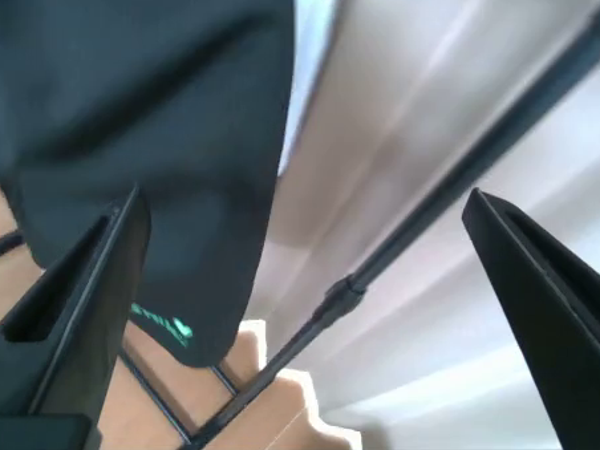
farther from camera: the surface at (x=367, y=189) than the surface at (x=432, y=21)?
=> Yes
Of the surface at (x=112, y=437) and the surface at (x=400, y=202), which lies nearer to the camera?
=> The surface at (x=400, y=202)
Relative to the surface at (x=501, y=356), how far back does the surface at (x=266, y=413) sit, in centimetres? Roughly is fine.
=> 47 cm
